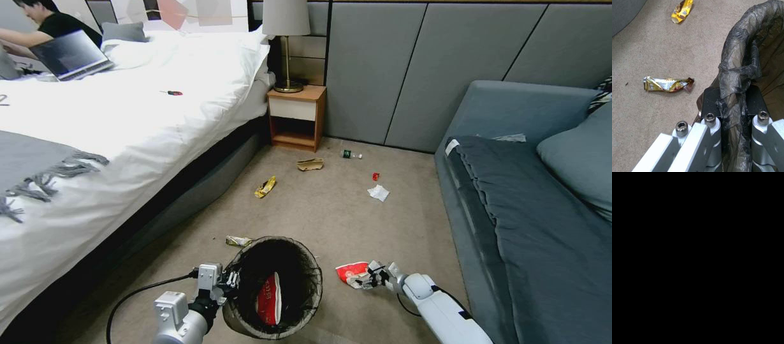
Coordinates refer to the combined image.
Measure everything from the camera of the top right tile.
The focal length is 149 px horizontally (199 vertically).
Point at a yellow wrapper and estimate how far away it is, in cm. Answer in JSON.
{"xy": [683, 9], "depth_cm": 83.4}
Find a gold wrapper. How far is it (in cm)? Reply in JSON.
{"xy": [667, 84], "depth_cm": 56.3}
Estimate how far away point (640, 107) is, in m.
0.53
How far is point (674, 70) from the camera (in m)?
0.63
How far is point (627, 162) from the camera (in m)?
0.43
